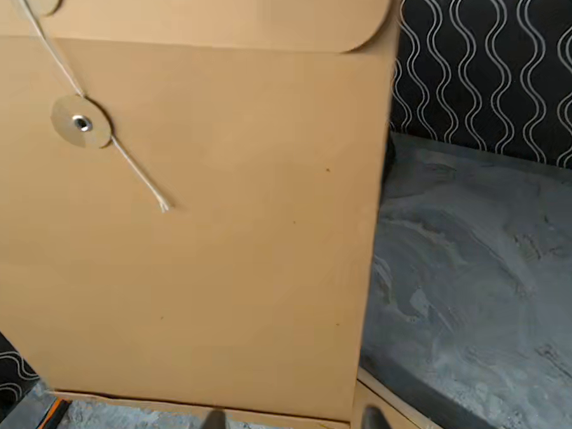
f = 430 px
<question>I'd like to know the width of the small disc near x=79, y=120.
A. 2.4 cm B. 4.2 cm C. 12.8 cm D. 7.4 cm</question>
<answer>A</answer>
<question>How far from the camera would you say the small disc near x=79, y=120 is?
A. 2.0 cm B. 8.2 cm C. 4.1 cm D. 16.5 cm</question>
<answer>D</answer>
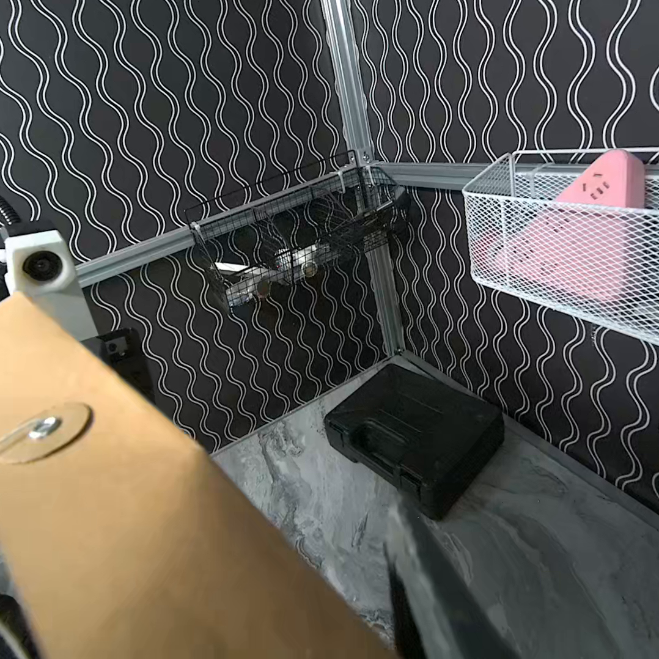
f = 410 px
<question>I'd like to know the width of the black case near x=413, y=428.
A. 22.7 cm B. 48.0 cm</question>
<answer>A</answer>
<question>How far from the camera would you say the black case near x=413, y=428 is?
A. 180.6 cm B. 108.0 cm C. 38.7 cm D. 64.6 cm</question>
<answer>D</answer>
